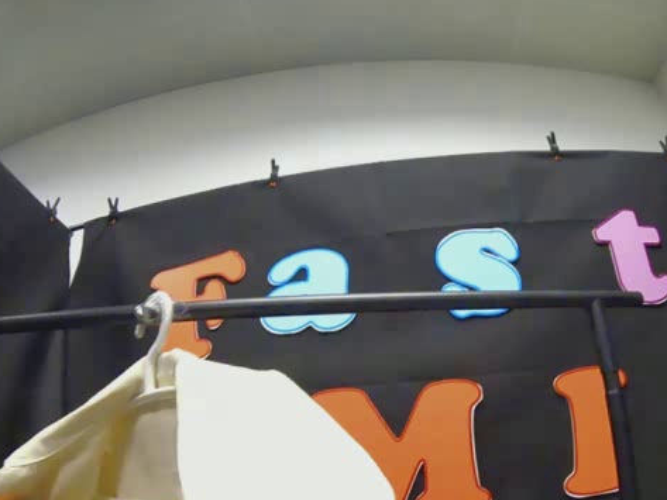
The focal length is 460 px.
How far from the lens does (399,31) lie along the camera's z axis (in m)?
2.132

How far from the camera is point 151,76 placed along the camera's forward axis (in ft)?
7.311

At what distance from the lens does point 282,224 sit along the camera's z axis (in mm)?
1254

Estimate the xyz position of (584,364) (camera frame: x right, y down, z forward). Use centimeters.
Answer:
(53.8, 25.6, 82.3)

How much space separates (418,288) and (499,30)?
6.455 feet

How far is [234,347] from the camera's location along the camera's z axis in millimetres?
1069

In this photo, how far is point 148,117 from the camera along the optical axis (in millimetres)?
2099

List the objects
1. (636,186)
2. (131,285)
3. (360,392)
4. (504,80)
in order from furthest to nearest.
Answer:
1. (504,80)
2. (131,285)
3. (636,186)
4. (360,392)

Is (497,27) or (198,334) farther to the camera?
(497,27)

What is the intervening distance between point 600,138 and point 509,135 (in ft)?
1.677

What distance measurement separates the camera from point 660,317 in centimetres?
83.1

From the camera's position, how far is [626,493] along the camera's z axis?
0.858 feet

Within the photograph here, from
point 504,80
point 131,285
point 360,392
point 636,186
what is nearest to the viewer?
point 360,392

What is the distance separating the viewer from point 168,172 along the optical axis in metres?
1.805

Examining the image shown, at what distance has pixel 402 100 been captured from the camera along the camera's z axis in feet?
6.273

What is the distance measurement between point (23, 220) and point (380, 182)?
108.9 cm

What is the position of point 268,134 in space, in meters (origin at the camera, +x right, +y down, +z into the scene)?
(-0.279, -0.565, 1.843)

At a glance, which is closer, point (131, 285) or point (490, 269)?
point (490, 269)

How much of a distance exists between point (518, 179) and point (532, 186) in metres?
0.049

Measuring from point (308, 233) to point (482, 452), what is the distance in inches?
30.41

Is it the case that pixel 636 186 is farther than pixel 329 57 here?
No

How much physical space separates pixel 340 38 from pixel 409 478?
2.298 metres

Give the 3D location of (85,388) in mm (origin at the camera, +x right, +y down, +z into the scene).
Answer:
(-718, 389, 1076)
